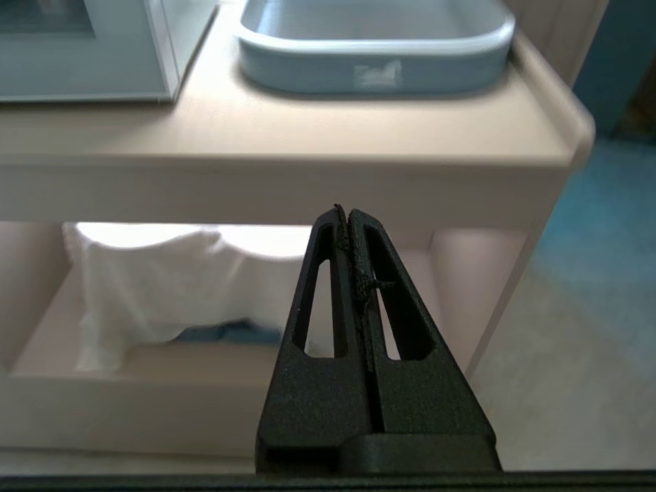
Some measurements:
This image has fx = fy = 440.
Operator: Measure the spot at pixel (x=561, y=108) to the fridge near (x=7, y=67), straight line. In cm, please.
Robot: Somewhere around 58.6 centimeters.
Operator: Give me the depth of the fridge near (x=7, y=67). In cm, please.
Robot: Looks like 45.5 centimeters.
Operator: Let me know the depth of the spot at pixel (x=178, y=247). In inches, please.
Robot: About 27.9 inches.
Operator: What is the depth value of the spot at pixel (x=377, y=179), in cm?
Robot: Roughly 45.4 centimeters from the viewpoint.
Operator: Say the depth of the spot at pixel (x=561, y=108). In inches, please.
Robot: Close to 18.4 inches.
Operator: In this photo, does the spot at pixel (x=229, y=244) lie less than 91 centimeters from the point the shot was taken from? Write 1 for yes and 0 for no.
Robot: 1
